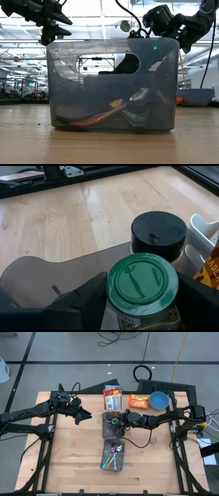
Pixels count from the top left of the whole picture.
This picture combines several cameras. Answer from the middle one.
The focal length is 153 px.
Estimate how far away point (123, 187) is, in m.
0.420
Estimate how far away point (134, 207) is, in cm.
35.0
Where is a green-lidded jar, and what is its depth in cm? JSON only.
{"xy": [143, 283], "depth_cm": 9.4}
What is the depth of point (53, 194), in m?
0.421
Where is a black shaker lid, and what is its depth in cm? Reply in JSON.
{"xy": [158, 232], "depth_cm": 11.8}
